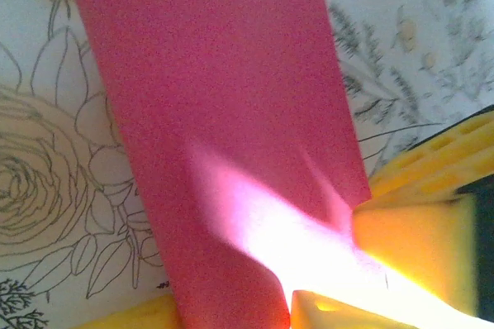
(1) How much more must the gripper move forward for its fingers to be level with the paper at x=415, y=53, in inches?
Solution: About 3.5 in.
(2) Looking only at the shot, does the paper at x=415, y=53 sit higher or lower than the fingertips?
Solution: Higher.
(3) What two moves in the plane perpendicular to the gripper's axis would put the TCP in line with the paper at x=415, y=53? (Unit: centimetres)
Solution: 8.2 cm right, then 6.5 cm up.
